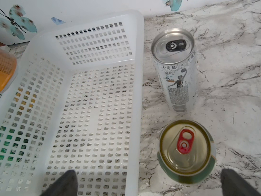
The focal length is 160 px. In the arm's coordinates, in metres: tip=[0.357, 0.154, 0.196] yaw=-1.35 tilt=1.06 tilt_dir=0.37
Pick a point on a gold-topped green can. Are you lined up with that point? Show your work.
Gold-topped green can: pixel (186, 151)
Where the gripper would land if lowered vertically: (175, 193)
Offset right in the picture ≈ 0.024 m
Offset up in the picture ≈ 0.030 m
Picture right, in the arm's axes = (cos(yaw), sin(yaw)) = (cos(-1.35), sin(-1.35)) = (0.219, -0.976)
Picture up, in the arm's axes = (-sin(yaw), cos(yaw)) = (0.976, 0.219)
Move = offset right × picture right + offset up × picture up = 0.024 × (0.219, -0.976) + 0.030 × (0.976, 0.219) = (0.035, -0.017) m
Target = tip + move = (0.357, 0.154) + (0.035, -0.017) = (0.392, 0.137) m
Length of the move = √(0.035² + (-0.017)²) = 0.039 m
Lined up (within 0.02 m)? 0.039 ≥ 0.02, so no
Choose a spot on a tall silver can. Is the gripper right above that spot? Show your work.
Tall silver can: pixel (175, 70)
Where the gripper would land if lowered vertically: (175, 193)
Offset right in the picture ≈ 0.023 m
Offset up in the picture ≈ 0.113 m
Picture right, in the arm's axes = (cos(yaw), sin(yaw)) = (cos(-1.35), sin(-1.35)) = (0.219, -0.976)
Picture up, in the arm's axes = (-sin(yaw), cos(yaw)) = (0.976, 0.219)
Move = offset right × picture right + offset up × picture up = 0.023 × (0.219, -0.976) + 0.113 × (0.976, 0.219) = (0.115, 0.002) m
Target = tip + move = (0.357, 0.154) + (0.115, 0.002) = (0.472, 0.156) m
Length of the move = √(0.115² + 0.002²) = 0.115 m
Lined up (within 0.02 m)? 0.115 ≥ 0.02, so no
